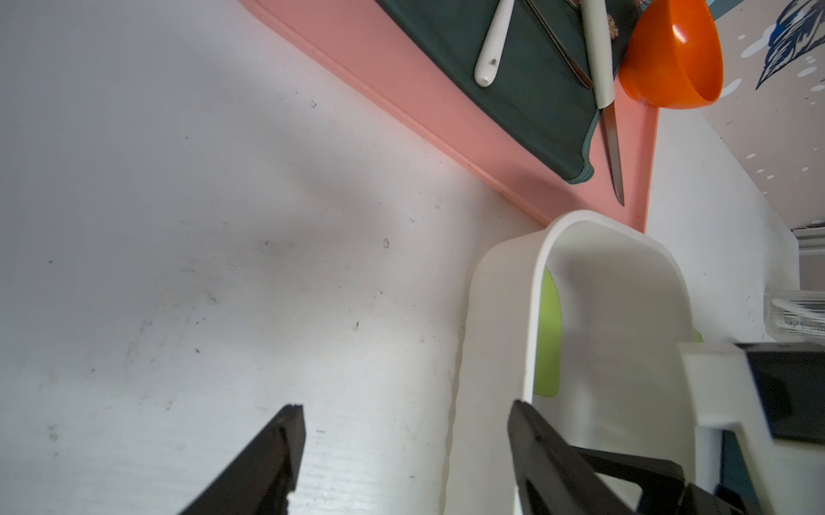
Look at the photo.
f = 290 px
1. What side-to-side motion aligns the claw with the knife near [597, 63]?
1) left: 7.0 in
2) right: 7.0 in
2)
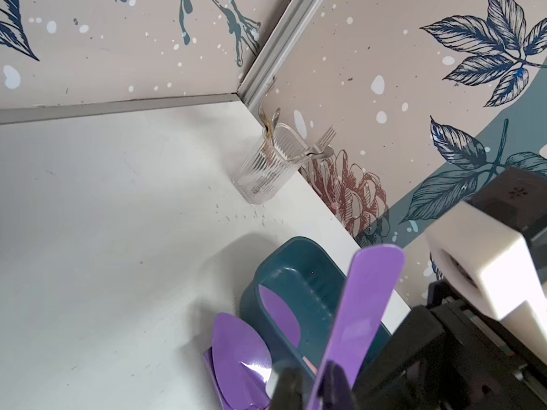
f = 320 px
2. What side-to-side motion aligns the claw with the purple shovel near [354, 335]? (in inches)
Right: 0.5 in.
